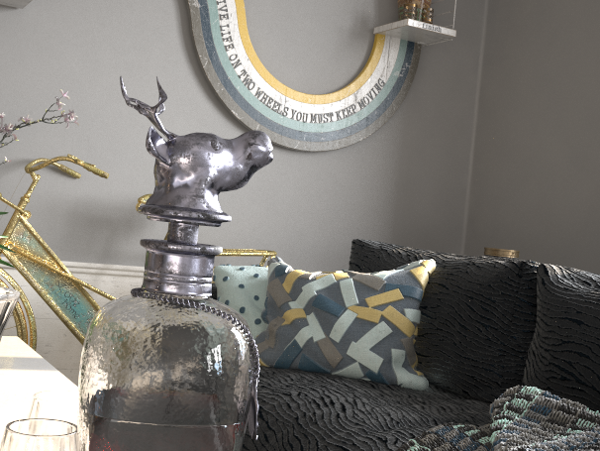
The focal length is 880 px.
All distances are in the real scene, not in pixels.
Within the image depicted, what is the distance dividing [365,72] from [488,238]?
0.94m

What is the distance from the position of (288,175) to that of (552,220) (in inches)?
43.9

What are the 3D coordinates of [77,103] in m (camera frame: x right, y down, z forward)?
(-0.82, -0.45, 3.24)

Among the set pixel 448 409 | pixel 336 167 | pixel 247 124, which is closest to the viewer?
pixel 448 409

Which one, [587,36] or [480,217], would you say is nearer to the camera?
[587,36]

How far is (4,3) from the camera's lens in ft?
10.0

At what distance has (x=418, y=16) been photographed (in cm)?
374

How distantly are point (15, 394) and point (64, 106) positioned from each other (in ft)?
6.65

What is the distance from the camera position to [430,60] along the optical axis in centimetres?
399

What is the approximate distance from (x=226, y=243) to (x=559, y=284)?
1709 mm

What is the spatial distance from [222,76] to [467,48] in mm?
1285

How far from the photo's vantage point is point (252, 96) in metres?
3.53

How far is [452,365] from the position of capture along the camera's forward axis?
2346mm

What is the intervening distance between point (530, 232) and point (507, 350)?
1.56 m

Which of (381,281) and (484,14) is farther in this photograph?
(484,14)

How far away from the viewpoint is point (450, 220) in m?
4.09

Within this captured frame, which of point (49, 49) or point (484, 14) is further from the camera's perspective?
point (484, 14)

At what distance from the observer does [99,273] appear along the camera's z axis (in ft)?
10.8

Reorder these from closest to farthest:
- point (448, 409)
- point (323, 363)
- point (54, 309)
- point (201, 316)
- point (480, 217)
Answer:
point (201, 316), point (448, 409), point (323, 363), point (54, 309), point (480, 217)

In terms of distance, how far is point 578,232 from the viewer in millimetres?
3503

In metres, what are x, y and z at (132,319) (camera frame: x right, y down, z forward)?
(-0.13, 0.07, 0.70)

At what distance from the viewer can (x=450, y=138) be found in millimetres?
4065

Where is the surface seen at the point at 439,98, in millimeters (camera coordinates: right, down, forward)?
(642, -585, 4020)
